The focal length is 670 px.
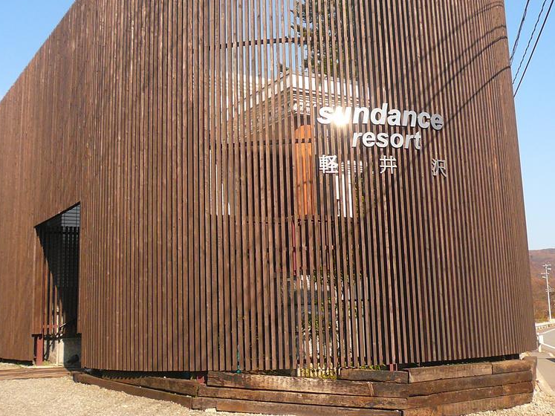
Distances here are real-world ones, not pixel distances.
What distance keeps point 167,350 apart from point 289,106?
4.09 m

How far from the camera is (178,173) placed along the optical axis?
1048 centimetres

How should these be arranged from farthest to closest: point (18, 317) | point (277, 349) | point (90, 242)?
point (18, 317) > point (90, 242) > point (277, 349)

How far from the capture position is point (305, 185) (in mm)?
9908

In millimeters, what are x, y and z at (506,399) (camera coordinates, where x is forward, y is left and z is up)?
(10145, -3404, -2835)

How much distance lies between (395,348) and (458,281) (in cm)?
153

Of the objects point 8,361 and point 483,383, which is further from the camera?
point 8,361

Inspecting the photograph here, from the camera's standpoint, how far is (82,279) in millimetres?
12555

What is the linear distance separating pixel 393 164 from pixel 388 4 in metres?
2.57

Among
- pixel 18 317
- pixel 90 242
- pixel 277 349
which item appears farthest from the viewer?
pixel 18 317

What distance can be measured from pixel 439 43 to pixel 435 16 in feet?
1.50

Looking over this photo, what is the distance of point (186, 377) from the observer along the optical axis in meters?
10.3

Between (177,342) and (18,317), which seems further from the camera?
(18,317)

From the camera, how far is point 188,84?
10.5 metres

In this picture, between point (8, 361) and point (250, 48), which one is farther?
point (8, 361)

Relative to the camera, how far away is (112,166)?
459 inches

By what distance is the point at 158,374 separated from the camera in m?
10.7

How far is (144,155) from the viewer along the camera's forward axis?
36.1 feet

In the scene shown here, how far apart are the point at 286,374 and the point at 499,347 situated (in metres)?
3.42

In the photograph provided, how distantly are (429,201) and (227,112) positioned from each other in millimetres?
3371

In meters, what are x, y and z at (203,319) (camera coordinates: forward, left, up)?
(9.96, 1.09, -1.62)

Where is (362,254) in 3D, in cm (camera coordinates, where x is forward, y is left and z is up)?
(981, -123, -67)

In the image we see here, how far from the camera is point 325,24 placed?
10.1m
